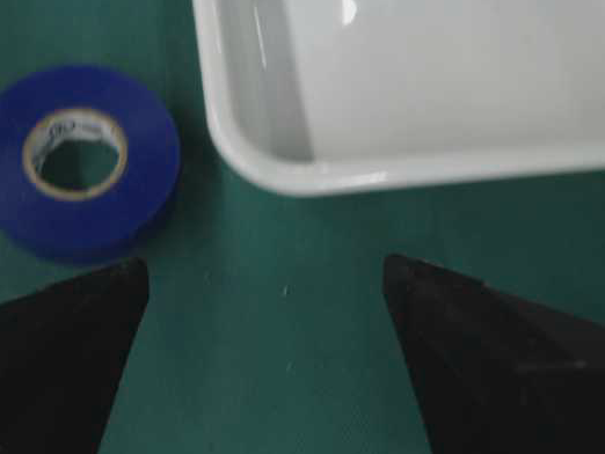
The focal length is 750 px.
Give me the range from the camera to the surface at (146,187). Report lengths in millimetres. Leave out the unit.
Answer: 267
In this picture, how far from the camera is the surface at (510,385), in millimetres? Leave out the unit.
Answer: 89
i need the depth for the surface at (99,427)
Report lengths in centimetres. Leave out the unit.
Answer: 12.7
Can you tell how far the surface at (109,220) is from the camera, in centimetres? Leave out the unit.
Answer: 26.0
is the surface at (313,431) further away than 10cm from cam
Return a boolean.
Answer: True
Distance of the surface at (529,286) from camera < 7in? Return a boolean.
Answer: False
